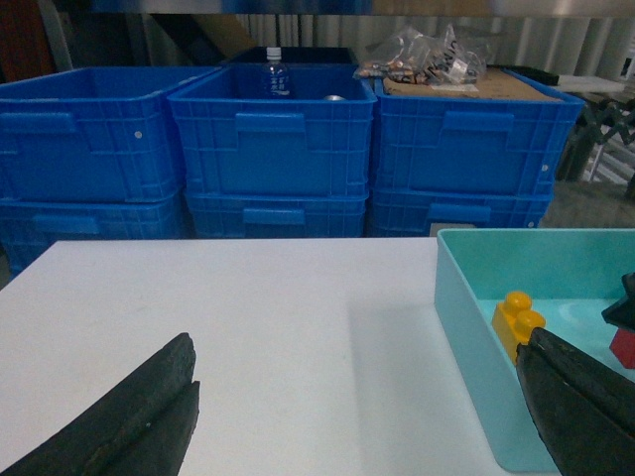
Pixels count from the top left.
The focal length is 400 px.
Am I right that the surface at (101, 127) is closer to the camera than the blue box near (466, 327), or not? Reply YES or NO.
NO.
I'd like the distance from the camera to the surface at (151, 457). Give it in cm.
~8.4 cm.
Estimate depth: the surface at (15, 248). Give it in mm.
~678 mm.
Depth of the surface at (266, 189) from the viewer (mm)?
~664 mm.
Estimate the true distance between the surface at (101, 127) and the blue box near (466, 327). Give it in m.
~0.547 m.
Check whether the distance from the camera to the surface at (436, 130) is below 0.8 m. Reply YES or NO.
YES.
